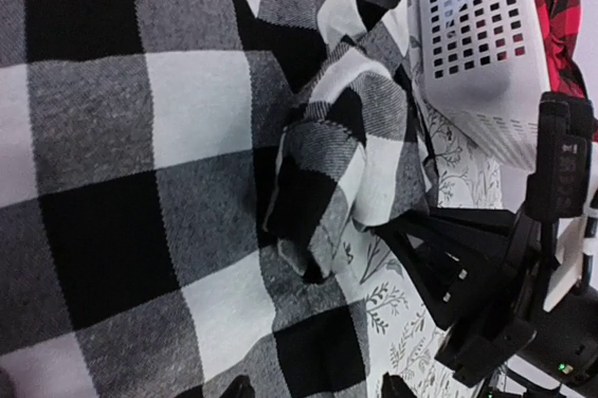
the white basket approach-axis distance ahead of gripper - 19.6 cm
